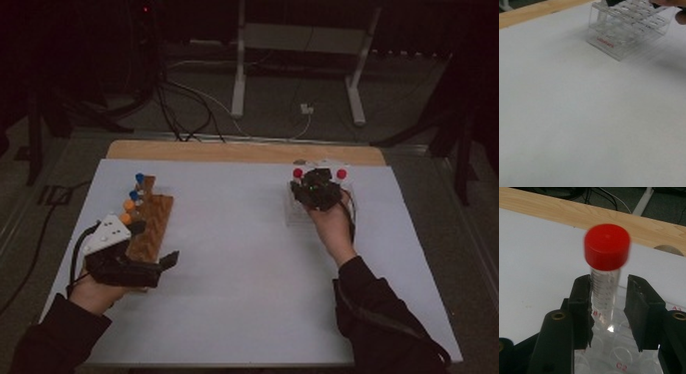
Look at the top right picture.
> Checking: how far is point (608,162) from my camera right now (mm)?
~259 millimetres.
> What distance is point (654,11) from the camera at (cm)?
~40.9 centimetres.
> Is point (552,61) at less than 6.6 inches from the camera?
No.
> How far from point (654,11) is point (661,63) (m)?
~0.089 metres.
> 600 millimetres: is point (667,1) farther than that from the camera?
No.
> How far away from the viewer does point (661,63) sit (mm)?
~421 millimetres.
